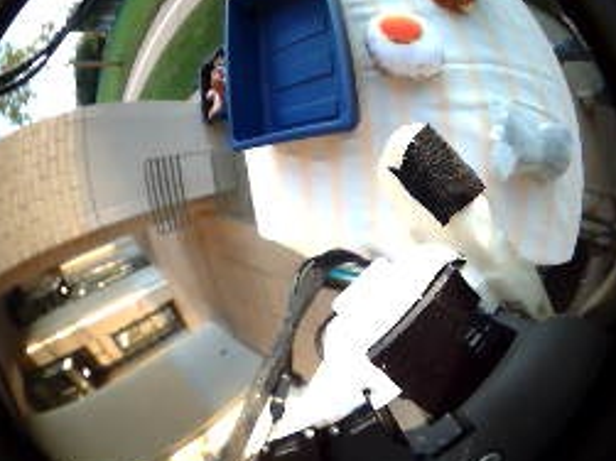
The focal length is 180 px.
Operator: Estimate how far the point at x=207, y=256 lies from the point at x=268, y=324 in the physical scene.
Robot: 134 centimeters.
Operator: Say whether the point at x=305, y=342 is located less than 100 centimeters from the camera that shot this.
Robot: Nope.
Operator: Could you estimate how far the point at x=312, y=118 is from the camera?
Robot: 31 centimeters.
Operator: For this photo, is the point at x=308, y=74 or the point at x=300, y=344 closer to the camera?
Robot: The point at x=308, y=74.
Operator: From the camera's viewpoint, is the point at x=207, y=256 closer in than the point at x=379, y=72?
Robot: Nope.
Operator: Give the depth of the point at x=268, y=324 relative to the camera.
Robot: 228 centimeters.
